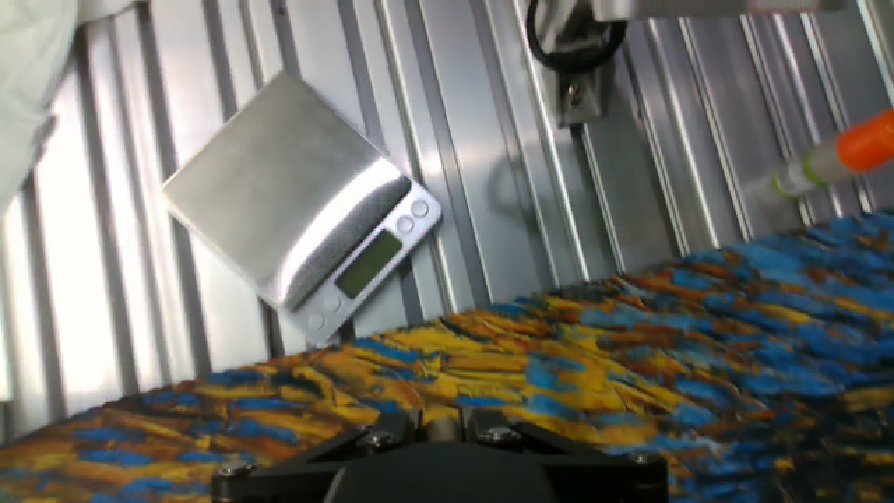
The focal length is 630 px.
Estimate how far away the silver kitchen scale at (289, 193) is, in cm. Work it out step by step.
Actual size ≈ 12.1 cm
Opposite edges: (222, 129), (381, 280)
Size in the image = sqrt((381 - 222)^2 + (280 - 129)^2) = 219 px
Depth = focal length * actual size / size in the image = 630 * 12.1 / 219 = 34.8 cm
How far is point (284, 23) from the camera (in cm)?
38.0
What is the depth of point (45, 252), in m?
0.351
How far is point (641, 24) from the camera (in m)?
0.389
